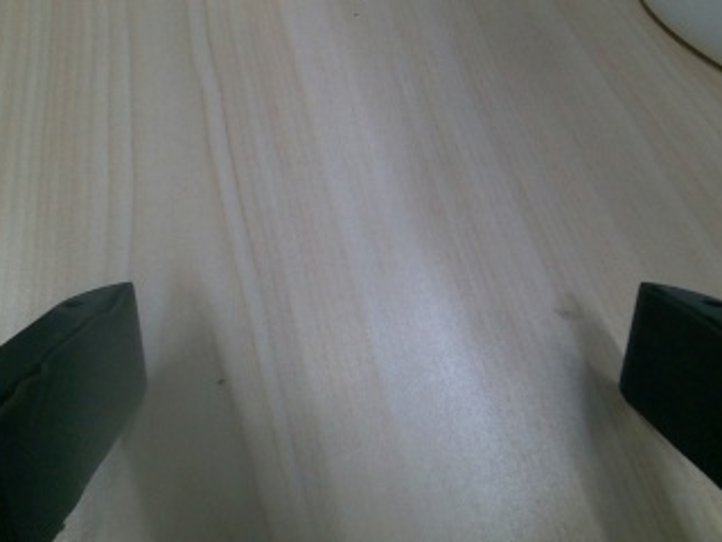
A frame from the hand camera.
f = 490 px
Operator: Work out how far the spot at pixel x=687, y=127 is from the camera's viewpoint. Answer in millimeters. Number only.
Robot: 130
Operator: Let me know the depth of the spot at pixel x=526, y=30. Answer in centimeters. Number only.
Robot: 14.5
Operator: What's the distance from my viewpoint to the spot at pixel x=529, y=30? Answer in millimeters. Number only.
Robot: 146
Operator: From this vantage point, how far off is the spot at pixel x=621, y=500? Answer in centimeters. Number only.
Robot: 8.9
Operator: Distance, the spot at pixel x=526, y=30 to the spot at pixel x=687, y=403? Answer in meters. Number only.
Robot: 0.115
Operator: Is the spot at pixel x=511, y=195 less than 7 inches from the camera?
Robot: Yes
